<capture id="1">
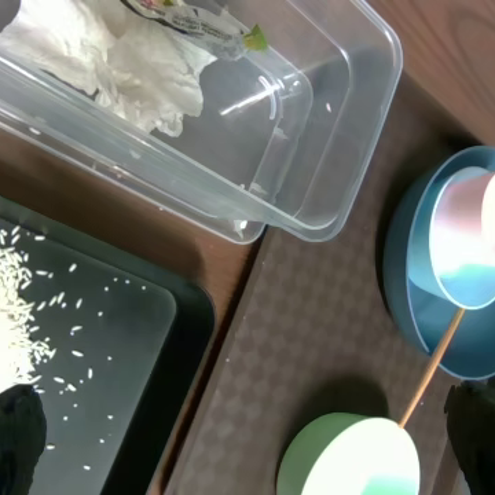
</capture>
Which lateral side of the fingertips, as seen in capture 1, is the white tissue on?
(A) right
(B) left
(B) left
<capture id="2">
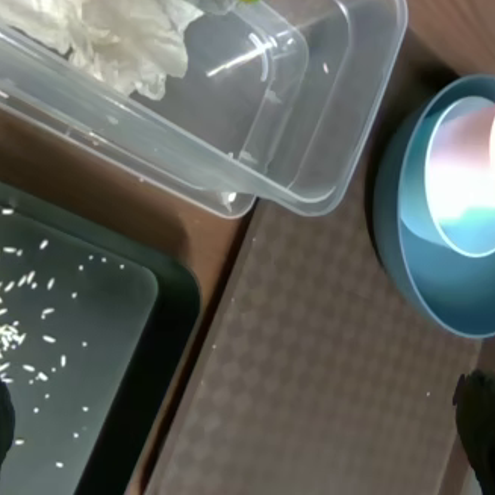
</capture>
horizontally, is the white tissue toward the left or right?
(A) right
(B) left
(B) left
